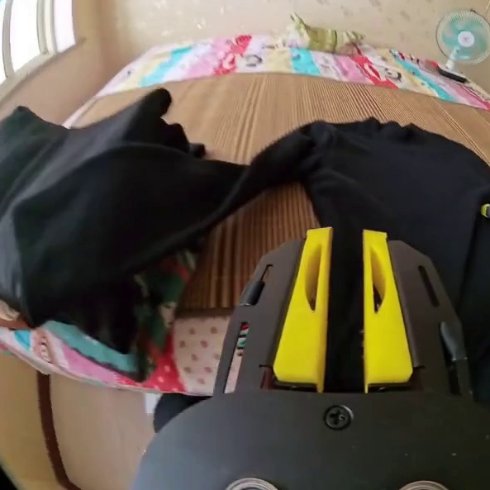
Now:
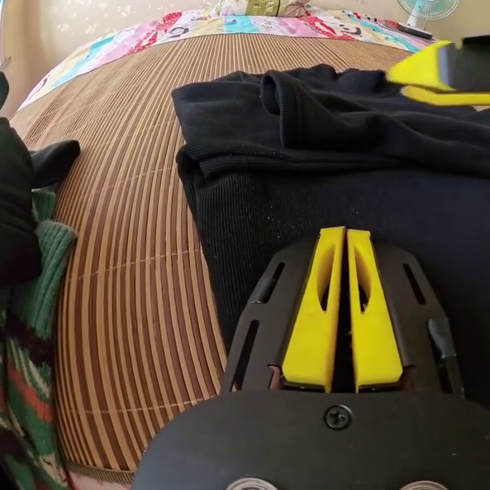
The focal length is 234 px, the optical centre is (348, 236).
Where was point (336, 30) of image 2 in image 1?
[381, 75]
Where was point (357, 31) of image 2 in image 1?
[398, 77]
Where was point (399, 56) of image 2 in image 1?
[430, 107]
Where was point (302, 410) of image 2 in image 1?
on the gripper
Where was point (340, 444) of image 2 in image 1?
on the gripper
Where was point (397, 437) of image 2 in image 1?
on the gripper
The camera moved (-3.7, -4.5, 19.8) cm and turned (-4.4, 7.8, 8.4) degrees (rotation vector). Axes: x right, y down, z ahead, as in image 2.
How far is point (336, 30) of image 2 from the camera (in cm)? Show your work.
In image 1: (381, 75)
Lens distortion: too large to triangulate
Depth ~ 70.3 cm
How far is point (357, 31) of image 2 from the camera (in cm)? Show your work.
In image 1: (398, 77)
Lens distortion: too large to triangulate
Depth ~ 75.2 cm
